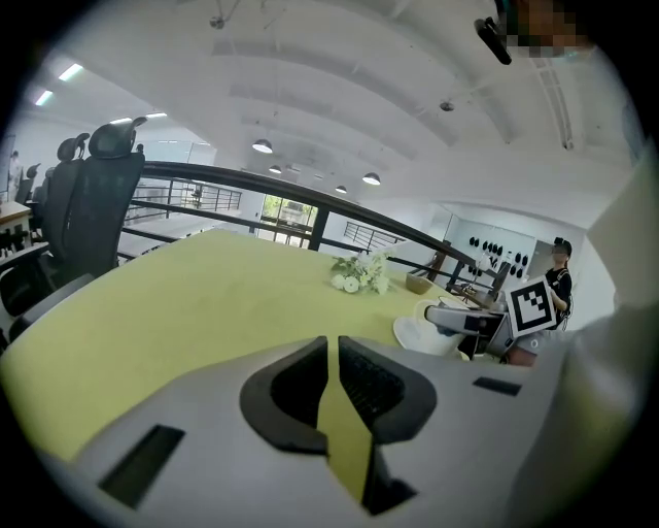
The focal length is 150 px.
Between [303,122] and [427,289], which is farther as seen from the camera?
[303,122]

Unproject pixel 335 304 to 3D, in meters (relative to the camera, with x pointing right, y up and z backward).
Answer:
(0.010, -0.087, -0.313)

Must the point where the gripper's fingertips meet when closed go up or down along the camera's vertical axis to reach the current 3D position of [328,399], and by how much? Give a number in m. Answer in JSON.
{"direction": "down", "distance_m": 0.086}

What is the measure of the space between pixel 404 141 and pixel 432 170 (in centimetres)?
110.8

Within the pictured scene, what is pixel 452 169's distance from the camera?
2856 mm

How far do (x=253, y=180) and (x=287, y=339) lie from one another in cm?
71.5

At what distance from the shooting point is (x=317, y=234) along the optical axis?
81.7 centimetres

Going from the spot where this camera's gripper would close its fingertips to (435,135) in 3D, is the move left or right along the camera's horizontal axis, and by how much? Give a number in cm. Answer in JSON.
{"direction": "right", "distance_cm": 244.1}

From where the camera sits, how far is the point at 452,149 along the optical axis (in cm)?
273.8

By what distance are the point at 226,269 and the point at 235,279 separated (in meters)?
0.049

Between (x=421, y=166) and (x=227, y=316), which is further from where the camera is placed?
(x=421, y=166)

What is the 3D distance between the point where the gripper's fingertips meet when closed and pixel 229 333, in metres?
0.150

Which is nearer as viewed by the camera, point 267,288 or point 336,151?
point 267,288

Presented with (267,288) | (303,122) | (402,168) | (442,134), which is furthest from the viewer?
(402,168)

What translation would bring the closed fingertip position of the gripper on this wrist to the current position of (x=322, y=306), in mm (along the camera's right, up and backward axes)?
(-23, -33, -184)

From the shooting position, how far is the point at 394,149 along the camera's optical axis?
3696 mm

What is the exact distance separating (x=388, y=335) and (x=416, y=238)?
35.36 inches

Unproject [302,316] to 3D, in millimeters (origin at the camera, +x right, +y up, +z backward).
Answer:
(-47, -89, -249)

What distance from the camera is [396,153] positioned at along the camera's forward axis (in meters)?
3.840

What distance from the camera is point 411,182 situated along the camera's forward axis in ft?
13.461

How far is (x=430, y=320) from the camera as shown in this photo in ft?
0.669

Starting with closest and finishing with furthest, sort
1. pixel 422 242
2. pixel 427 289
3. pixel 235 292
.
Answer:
pixel 235 292 < pixel 427 289 < pixel 422 242

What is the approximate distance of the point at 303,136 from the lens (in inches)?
162.14

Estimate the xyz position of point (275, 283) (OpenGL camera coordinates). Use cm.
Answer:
(-11.8, -4.4, -32.2)

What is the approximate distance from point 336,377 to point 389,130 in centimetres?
475.7

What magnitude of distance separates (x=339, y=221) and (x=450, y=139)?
223.38 inches

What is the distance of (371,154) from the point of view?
4262 millimetres
